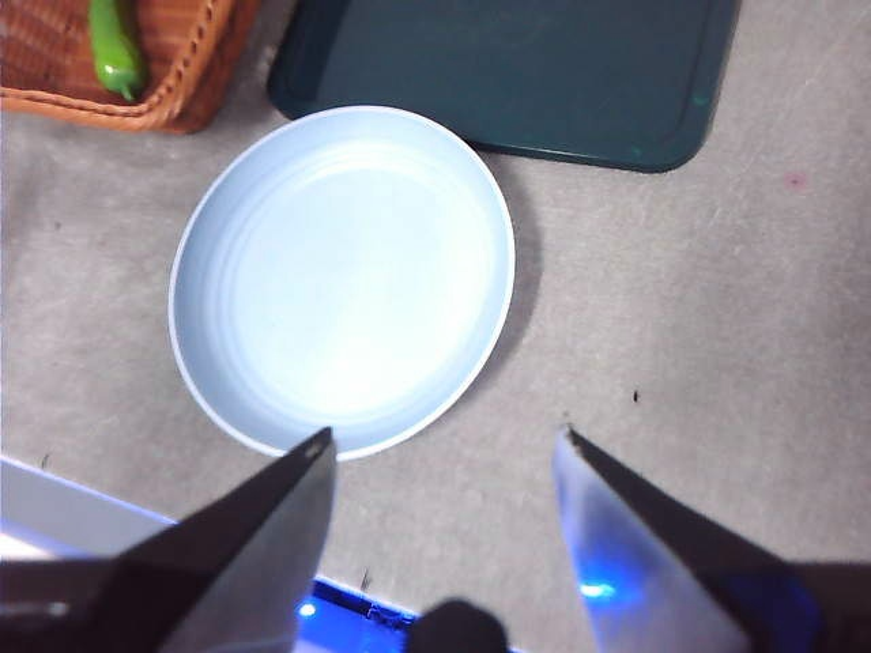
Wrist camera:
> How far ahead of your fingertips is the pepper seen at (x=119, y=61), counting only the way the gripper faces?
Around 32.0 centimetres.
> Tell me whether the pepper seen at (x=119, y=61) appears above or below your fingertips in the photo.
Above.
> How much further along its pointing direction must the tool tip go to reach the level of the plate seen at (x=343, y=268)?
Around 22.7 centimetres.
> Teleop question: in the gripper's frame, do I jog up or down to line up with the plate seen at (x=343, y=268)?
Down.
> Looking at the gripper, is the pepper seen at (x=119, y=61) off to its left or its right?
Left.
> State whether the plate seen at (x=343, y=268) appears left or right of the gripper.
Left.
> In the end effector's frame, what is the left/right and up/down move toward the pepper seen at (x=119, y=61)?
Left by 21.2 centimetres, up by 8.7 centimetres.
